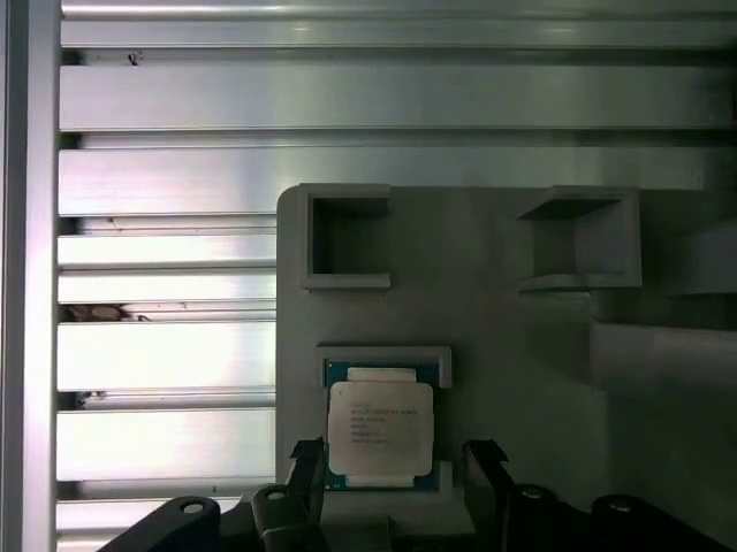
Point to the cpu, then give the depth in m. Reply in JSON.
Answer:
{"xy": [380, 428], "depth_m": 0.186}

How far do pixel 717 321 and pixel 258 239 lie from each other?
215 mm

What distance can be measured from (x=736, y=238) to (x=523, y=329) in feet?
0.284

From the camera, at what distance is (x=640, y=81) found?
21.6 centimetres

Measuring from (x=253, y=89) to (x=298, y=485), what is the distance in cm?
17.6

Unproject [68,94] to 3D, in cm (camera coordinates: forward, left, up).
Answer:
(20.9, 13.9, 8.7)

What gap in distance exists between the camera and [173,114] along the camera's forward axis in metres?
0.210

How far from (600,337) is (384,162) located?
125 mm

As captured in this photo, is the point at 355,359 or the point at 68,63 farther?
the point at 68,63

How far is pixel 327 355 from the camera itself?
0.623 ft

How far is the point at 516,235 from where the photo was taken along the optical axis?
205 mm

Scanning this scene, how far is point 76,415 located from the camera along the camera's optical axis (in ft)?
0.667

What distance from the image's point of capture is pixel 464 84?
0.214m

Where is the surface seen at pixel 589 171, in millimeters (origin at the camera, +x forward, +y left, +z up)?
(213, -104, 52)

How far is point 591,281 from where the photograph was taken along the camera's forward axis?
0.549ft

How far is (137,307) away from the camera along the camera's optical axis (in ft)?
0.682

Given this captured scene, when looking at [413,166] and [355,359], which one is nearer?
[355,359]
